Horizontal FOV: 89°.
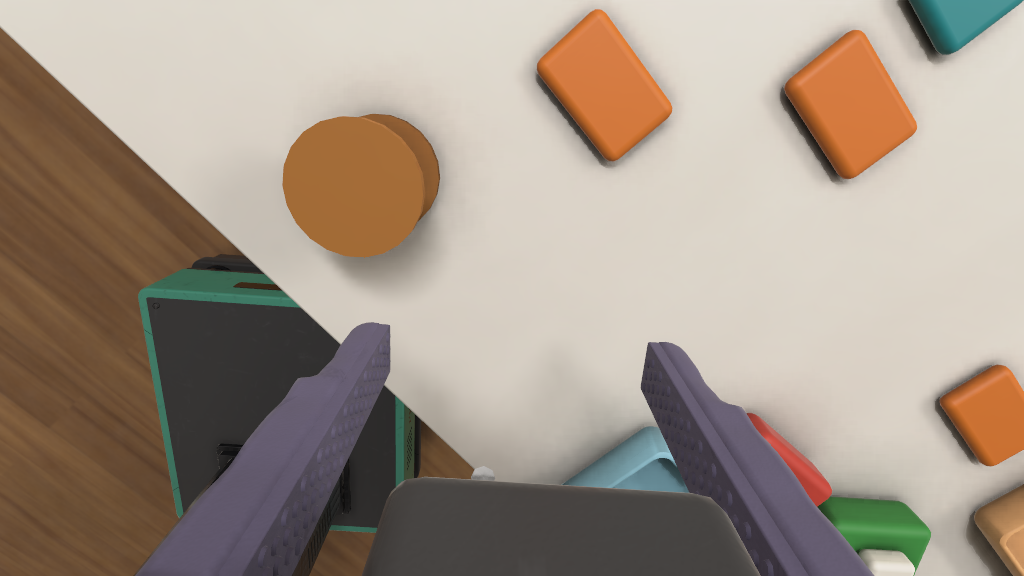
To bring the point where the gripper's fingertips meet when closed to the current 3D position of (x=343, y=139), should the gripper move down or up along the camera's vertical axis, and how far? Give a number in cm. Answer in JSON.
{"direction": "up", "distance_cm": 7.9}

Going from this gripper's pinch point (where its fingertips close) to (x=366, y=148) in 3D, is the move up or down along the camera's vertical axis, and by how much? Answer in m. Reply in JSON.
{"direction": "up", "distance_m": 0.076}

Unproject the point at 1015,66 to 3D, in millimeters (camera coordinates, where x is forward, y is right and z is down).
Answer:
(237, 229, -101)

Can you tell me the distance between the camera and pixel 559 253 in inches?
10.55

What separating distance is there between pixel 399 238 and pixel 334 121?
0.05 m

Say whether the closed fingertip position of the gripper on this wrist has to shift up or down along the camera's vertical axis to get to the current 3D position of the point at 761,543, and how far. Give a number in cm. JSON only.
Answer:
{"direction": "down", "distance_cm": 2.2}

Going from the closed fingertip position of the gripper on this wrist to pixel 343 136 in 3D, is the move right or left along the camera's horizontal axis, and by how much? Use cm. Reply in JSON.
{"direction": "left", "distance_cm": 6.7}

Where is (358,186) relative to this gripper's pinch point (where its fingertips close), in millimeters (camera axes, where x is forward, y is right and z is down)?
(40, -63, -62)

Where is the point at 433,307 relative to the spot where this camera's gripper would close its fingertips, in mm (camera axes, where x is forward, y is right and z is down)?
(111, -44, -12)

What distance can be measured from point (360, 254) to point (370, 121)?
0.05 metres

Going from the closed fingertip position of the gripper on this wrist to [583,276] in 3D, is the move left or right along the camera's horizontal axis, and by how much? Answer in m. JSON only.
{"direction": "right", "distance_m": 0.035}

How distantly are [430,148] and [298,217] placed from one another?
0.07 metres

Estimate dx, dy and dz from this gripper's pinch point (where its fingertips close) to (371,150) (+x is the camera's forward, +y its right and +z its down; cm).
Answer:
(3.5, -5.7, -7.5)

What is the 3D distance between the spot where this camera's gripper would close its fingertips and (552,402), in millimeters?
139

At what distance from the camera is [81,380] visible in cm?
109.4

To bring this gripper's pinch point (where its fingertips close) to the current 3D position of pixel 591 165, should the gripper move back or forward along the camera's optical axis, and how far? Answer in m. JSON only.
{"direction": "forward", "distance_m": 0.086}

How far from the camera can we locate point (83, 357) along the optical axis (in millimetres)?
1076

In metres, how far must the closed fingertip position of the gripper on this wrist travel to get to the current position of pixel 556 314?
0.12

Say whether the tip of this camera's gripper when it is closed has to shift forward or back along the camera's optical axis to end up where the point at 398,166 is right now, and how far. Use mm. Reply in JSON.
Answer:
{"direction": "forward", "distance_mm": 37}

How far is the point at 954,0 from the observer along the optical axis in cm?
21.9
